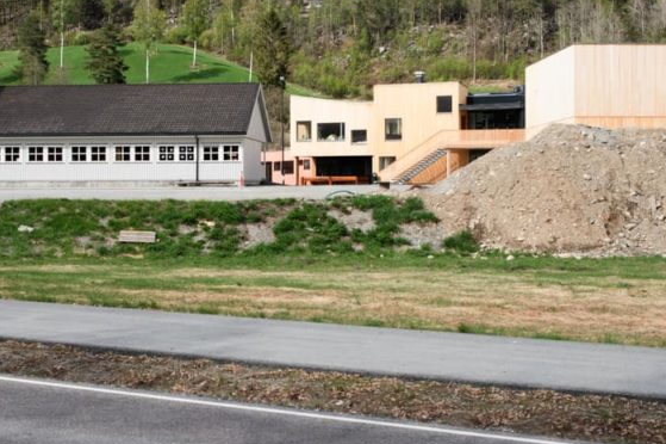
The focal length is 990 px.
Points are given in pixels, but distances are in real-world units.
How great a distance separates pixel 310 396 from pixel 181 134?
5807cm

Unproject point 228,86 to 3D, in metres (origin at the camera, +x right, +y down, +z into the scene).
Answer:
(-7.86, -10.12, 73.35)

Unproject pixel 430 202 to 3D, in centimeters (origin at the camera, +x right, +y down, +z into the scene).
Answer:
(367, -74, 3741)

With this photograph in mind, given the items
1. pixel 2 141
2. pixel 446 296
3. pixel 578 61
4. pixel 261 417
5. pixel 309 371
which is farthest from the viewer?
pixel 2 141

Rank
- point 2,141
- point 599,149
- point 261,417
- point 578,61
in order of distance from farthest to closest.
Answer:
point 2,141
point 578,61
point 599,149
point 261,417

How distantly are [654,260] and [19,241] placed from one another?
2040 cm

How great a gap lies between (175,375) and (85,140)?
59.2 m

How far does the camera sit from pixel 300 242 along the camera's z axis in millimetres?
33253

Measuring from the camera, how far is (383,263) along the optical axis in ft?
96.2

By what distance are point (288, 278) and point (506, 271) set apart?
613 centimetres

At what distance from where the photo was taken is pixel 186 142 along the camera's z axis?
67502 mm

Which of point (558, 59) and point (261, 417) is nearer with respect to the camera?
point (261, 417)

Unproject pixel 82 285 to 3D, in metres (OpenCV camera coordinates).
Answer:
(-5.33, 1.36, 20.80)

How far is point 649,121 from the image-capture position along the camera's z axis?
56.5 metres

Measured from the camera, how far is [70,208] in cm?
3690

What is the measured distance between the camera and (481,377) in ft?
36.5

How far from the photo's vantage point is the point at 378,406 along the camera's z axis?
10.1 m

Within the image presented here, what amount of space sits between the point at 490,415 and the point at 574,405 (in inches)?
38.4

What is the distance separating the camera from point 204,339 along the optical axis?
1347 centimetres

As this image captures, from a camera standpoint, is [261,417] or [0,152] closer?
[261,417]

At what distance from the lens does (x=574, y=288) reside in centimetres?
2221

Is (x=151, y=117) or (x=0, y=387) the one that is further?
(x=151, y=117)

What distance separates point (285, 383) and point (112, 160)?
5904cm
